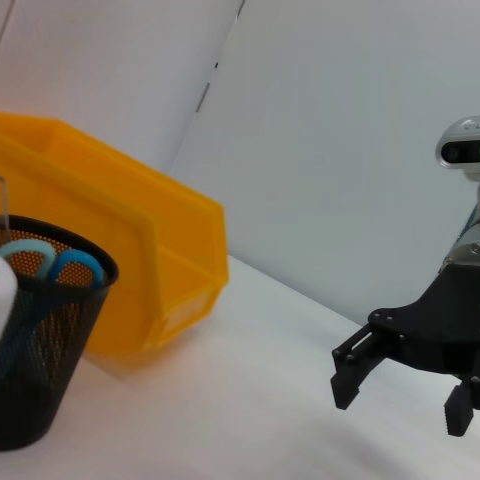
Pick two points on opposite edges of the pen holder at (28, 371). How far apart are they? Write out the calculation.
Real size ~ 12.3 cm
Edge pixels: (39, 439), (57, 226)
Apparent size = sqrt((57 - 39)**2 + (439 - 226)**2) = 214 px
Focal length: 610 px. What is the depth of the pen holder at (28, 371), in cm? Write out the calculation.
Distance = focal length * real size / apparent size = 610 * 12.3 / 214 = 35.1 cm
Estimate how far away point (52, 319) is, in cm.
31.4
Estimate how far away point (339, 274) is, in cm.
85.5
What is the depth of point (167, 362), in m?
0.50
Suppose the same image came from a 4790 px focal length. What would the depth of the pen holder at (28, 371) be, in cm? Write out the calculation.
Distance = focal length * real size / apparent size = 4790 * 12.3 / 214 = 275.3 cm
